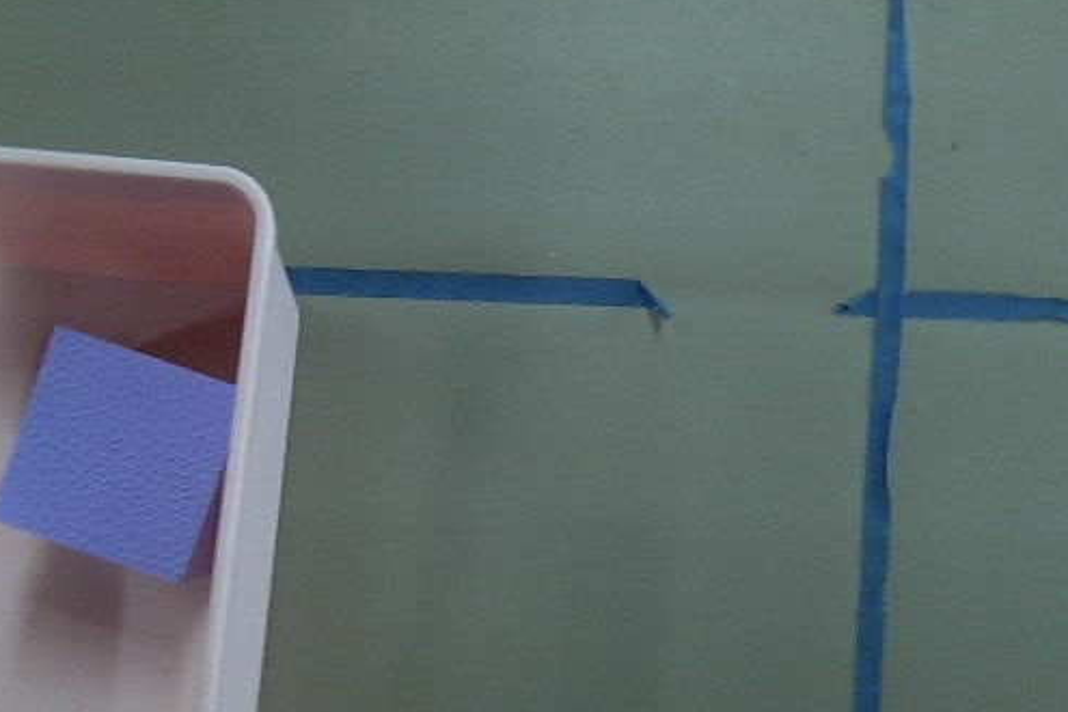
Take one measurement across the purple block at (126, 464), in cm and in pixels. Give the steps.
Physical size ≈ 6.1 cm
Edges: (95, 556), (162, 362)
Size in the image = √((162 − 95)² + (556 − 362)²) = 205 px
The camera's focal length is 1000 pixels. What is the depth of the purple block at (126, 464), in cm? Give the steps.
Depth = focal length × physical size ÷ size in the image = 1000 × 6.1 ÷ 205 = 29.8 cm
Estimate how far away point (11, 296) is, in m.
0.355
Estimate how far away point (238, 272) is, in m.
0.336
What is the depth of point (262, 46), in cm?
35.8
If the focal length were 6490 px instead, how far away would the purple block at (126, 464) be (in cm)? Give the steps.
Depth = focal length × physical size ÷ size in the image = 6490 × 6.1 ÷ 205 = 193.1 cm
